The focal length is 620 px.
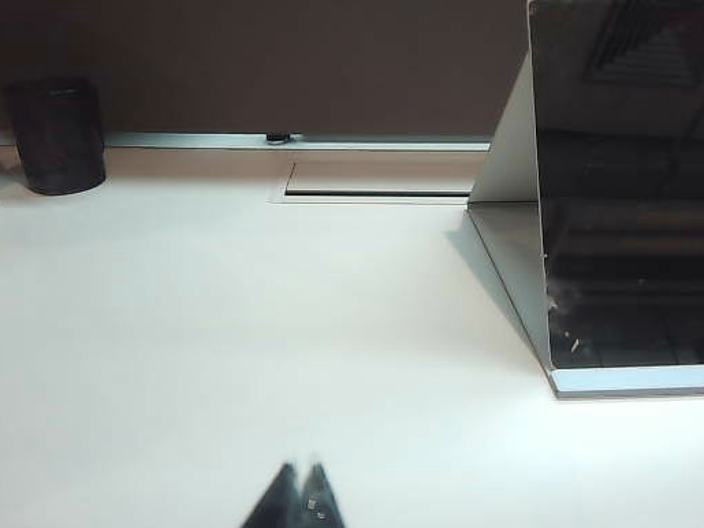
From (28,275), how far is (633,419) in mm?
421

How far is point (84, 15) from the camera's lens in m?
0.639

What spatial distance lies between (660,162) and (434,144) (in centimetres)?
34.8

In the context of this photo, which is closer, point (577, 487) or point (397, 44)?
point (577, 487)

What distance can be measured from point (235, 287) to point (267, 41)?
0.316 metres

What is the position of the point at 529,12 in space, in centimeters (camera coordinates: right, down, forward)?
(10.2, -14.5, 35.2)

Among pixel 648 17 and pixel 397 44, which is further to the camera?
pixel 397 44

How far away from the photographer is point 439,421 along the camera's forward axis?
1.090ft

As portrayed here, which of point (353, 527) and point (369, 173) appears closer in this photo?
point (353, 527)

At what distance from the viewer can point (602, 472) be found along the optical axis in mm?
302

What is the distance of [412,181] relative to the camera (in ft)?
2.059

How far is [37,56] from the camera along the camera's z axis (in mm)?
665

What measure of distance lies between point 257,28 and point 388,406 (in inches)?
17.86

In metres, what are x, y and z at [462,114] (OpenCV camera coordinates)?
(0.122, -0.166, 0.678)

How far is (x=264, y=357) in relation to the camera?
0.381 meters

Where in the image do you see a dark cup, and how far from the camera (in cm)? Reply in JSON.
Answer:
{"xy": [56, 133], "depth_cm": 57.6}

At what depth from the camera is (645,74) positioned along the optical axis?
0.366 metres

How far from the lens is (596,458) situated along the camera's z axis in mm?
310

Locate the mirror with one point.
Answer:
[660, 185]
